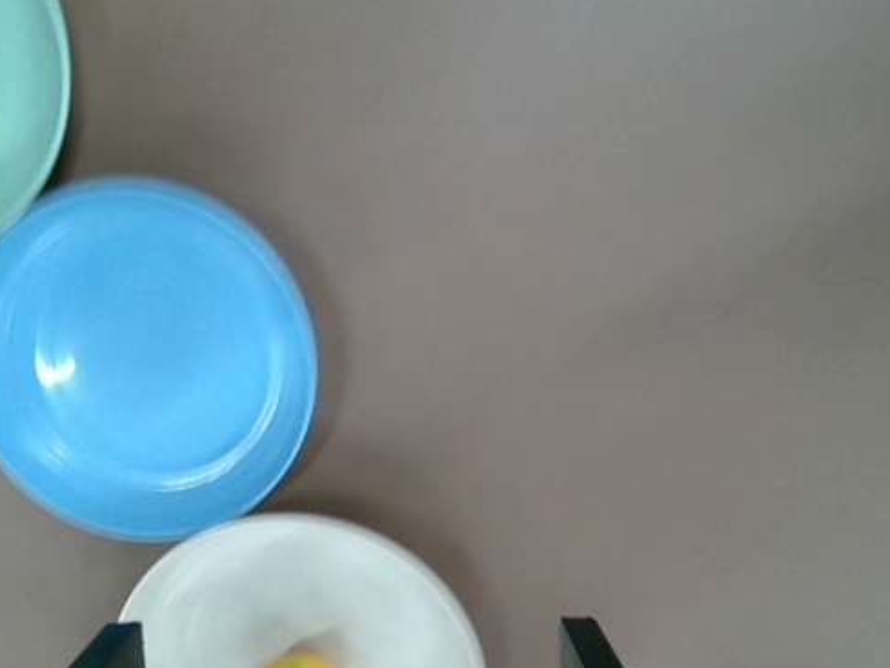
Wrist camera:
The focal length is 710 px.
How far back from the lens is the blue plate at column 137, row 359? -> 15.9 inches.
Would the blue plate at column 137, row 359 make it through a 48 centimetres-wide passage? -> Yes.
